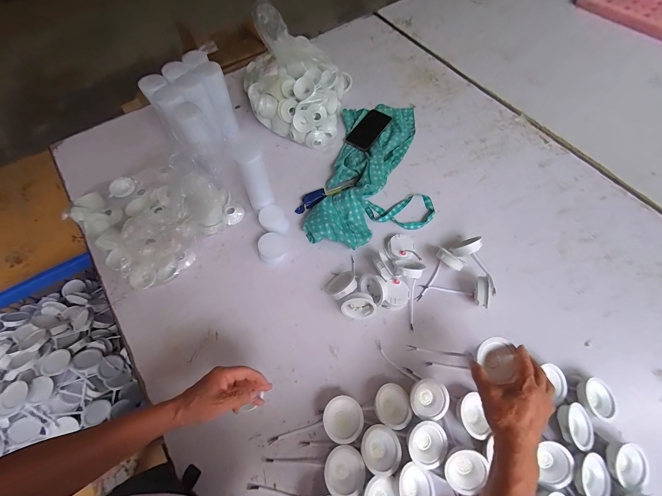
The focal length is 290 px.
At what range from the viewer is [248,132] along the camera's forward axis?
2.837 ft

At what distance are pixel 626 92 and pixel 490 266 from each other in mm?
919

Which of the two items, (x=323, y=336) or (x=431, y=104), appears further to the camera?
(x=431, y=104)

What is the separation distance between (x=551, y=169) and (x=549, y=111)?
1.027 ft

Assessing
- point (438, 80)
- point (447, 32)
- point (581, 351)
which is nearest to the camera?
point (581, 351)

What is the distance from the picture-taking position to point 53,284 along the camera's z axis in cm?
109.2

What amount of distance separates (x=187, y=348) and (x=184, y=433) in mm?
154

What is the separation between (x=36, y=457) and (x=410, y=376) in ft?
1.801

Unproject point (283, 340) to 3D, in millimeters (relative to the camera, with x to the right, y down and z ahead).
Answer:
(-101, 195, 605)

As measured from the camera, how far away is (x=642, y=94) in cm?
98.5

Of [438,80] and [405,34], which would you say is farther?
[405,34]

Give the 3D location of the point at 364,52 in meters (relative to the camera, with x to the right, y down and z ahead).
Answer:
(0.122, -0.715, 1.051)

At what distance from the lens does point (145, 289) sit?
0.652 m

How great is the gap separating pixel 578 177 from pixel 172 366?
3.667 ft

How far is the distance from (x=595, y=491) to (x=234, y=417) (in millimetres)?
631

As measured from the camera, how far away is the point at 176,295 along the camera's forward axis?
0.658 metres

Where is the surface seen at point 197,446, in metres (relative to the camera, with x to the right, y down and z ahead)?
(-0.239, 0.354, 0.514)

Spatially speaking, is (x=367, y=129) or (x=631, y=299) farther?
(x=367, y=129)

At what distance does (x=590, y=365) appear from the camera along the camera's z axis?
1.934ft

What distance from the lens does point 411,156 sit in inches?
32.53

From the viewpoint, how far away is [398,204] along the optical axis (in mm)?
757

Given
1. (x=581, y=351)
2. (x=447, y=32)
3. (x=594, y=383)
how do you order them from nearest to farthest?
(x=594, y=383)
(x=581, y=351)
(x=447, y=32)

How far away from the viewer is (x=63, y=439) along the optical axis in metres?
0.346
